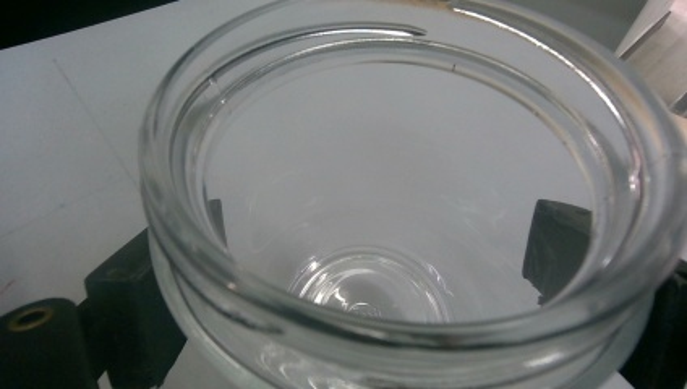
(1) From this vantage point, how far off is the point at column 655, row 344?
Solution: 0.066 m
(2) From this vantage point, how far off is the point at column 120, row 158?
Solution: 0.253 m
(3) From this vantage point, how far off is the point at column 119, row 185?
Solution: 0.236 m
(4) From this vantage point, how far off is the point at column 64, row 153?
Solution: 0.257 m
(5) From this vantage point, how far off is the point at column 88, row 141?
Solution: 0.264 m
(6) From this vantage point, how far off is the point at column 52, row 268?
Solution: 0.197 m
